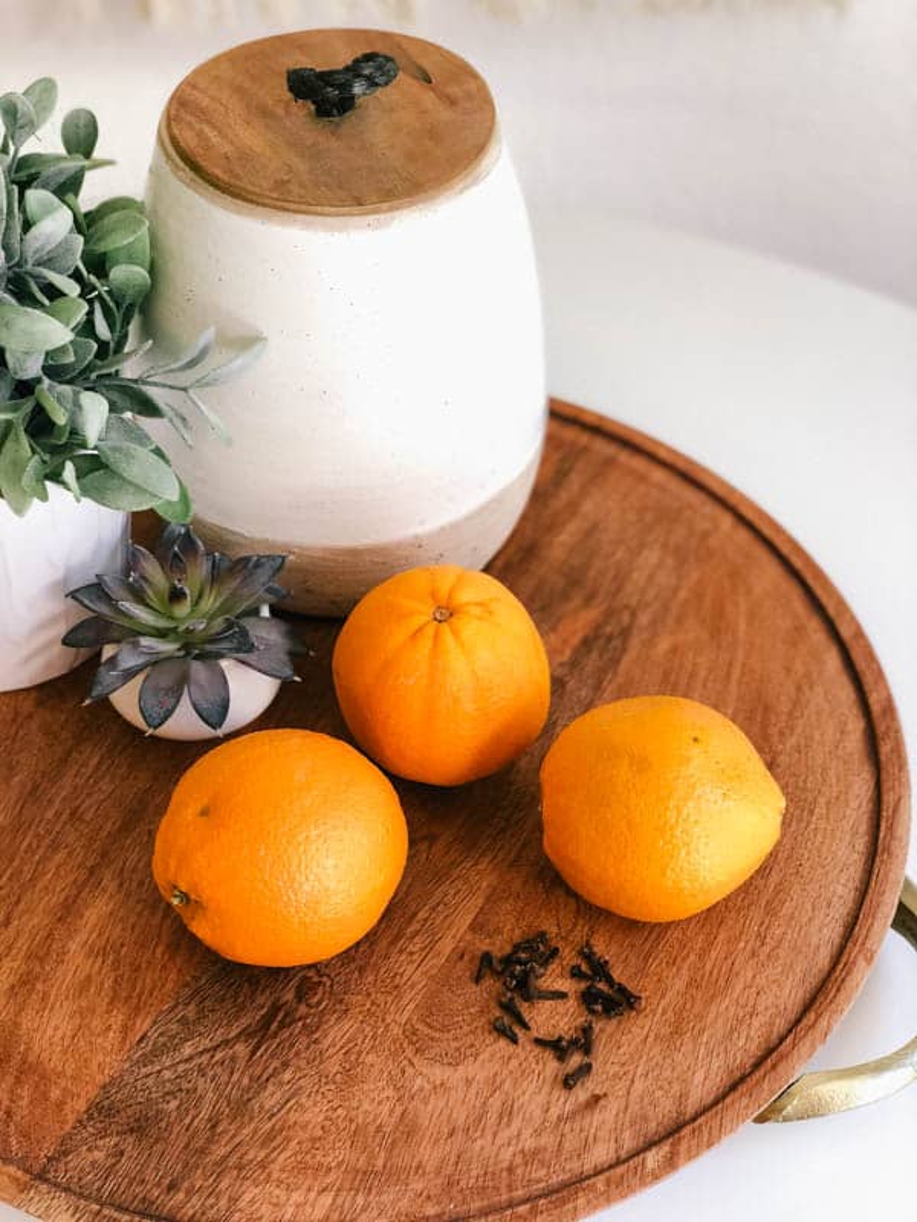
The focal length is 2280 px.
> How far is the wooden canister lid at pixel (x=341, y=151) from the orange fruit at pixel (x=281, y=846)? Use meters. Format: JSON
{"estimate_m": 0.237}
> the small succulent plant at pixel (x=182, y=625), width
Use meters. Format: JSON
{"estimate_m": 0.073}
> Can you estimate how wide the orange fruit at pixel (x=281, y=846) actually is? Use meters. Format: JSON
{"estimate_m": 0.074}
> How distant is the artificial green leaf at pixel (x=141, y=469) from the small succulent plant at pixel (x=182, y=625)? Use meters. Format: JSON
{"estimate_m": 0.072}
